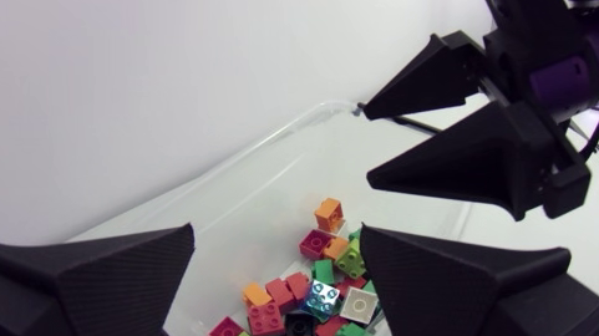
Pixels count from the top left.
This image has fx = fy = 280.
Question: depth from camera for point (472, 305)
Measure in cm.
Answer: 4.8

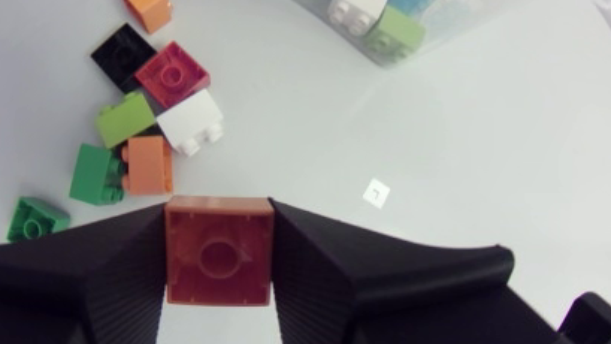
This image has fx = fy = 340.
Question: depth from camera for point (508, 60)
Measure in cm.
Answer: 26.5

